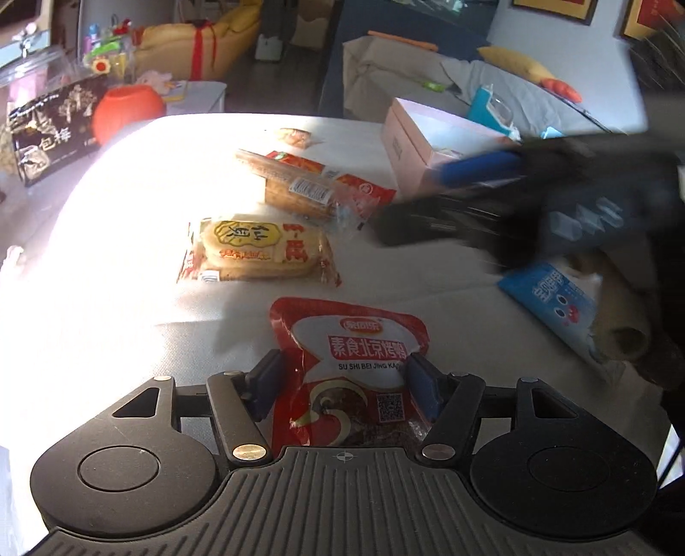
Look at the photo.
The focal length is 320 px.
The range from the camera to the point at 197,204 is 23.6 centimeters.
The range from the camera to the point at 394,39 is 138.7 centimeters.
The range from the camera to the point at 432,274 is 23.8 centimeters.
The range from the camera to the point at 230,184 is 26.6 centimeters.
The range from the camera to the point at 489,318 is 21.6 centimeters.
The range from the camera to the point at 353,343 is 13.4 centimeters.
